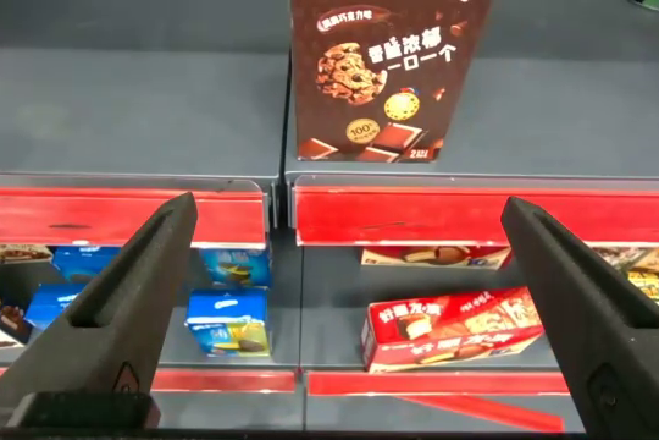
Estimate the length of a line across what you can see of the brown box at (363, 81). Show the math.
True size ≈ 8.9 cm
Opposite edges: (294, 81), (463, 81)
Size in pixels = 463 − 294 = 169 px
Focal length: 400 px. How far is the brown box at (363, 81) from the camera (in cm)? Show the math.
Distance = focal length × true size ÷ size in pixels = 400 × 8.9 ÷ 169 = 21.1 cm
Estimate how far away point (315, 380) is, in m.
0.573
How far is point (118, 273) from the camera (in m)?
0.089
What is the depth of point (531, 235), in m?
0.109
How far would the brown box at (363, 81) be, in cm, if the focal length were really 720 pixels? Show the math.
Distance = focal length × true size ÷ size in pixels = 720 × 8.9 ÷ 169 = 37.9 cm
